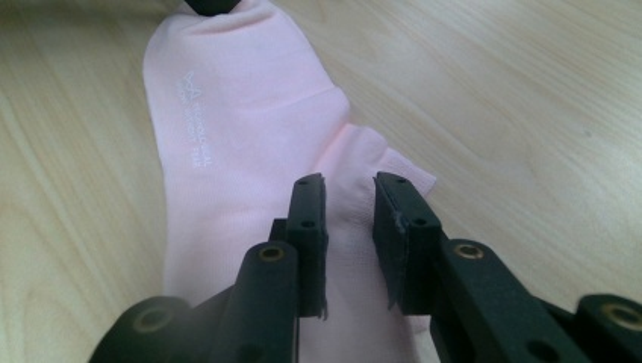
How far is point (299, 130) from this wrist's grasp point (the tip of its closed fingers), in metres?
0.035

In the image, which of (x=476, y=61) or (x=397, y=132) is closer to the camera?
(x=397, y=132)

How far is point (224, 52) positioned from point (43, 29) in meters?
0.104

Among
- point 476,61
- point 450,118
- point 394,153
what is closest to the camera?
point 394,153

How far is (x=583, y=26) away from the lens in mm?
186

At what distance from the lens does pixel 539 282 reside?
0.112m

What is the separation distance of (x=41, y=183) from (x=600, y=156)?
0.230m

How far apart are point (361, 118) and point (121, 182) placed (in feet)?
0.332

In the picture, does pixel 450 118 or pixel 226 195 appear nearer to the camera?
pixel 226 195

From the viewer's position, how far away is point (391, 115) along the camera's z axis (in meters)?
0.149

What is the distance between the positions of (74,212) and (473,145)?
0.528 feet

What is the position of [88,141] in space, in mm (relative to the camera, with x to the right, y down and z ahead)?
(-98, -17, 139)

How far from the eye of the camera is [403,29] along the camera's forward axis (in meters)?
0.182

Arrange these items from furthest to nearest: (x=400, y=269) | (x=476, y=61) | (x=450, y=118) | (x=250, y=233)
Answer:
(x=476, y=61) → (x=450, y=118) → (x=250, y=233) → (x=400, y=269)

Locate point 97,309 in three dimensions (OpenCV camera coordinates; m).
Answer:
(-0.072, 0.041, 0.105)

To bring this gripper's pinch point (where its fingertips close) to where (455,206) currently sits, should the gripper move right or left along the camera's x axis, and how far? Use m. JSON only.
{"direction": "right", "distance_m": 0.043}

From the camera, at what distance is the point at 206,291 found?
9.0 cm

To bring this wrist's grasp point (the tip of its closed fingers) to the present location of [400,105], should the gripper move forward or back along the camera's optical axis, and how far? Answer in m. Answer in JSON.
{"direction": "forward", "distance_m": 0.040}

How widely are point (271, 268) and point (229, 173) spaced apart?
0.059 meters

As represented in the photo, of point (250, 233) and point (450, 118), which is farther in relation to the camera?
point (450, 118)

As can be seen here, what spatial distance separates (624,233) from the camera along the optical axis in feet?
0.400

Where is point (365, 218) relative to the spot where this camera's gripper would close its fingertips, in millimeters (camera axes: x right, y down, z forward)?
(6, 5, -8)

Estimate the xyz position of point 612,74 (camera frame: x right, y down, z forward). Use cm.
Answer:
(14.8, -5.4, 16.6)

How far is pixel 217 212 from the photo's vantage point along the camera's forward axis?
0.103 meters

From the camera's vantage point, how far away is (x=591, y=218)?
12.5cm

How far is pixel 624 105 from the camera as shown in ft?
0.511

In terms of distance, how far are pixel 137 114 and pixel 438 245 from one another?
138 millimetres
